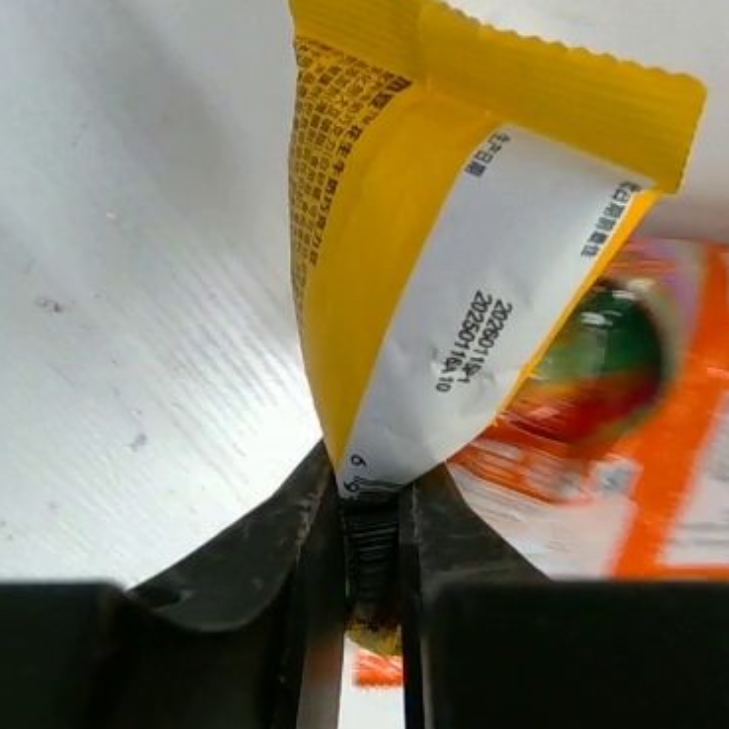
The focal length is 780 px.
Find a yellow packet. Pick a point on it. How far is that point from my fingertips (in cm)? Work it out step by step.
Where the fingertips would meet: pixel (379, 458), depth: about 14.9 cm
Yellow packet: pixel (477, 164), depth: about 9.9 cm
Ahead = object depth - fingertip depth = 9.9 - 14.9 = -5.0 cm
Right of the fingertips: about 1.4 cm
Down from the fingertips: about -4.3 cm
Total distance = sqrt(ahead^2 + right^2 + down^2) = sqrt((-5.0)^2 + 1.4^2 + (-4.3)^2) = 6.7 cm
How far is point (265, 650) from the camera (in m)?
0.067
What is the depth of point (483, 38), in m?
0.100
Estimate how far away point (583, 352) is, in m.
0.198
